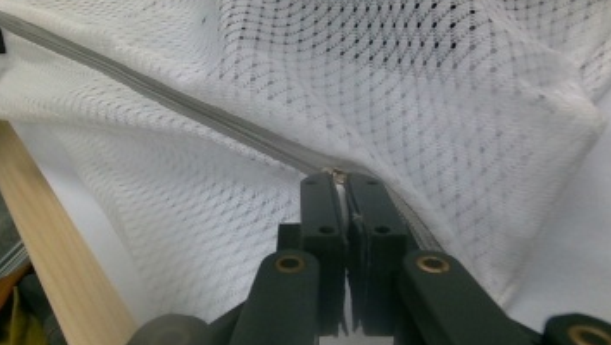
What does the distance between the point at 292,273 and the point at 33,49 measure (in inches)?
12.19

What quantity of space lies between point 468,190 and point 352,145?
43 mm

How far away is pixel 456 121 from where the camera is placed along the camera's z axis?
0.469 feet

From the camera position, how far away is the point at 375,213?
0.086m

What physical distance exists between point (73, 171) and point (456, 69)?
24.1 cm

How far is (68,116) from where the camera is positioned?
9.14 inches

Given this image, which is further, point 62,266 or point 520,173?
point 62,266

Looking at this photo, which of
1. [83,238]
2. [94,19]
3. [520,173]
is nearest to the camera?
[520,173]

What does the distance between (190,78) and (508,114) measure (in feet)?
0.440

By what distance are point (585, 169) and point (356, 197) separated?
112 mm

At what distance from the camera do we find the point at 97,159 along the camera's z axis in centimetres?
22.9

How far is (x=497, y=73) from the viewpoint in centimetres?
13.5

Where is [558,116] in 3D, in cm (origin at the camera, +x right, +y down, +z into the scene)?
(7.7, -1.7, 11.3)

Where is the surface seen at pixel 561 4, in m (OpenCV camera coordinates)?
(0.110, -0.072, 0.161)

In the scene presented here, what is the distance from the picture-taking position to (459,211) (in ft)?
0.414

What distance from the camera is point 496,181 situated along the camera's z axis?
0.400 ft

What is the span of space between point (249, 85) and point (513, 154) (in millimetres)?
102

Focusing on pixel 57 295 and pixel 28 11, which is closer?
pixel 57 295

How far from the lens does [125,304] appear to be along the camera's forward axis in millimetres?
191

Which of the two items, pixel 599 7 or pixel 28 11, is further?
pixel 28 11

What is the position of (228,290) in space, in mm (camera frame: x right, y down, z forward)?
(-30, 47, 147)

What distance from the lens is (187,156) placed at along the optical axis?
18.9 cm

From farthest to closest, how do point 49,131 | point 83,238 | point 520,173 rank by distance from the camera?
point 49,131, point 83,238, point 520,173
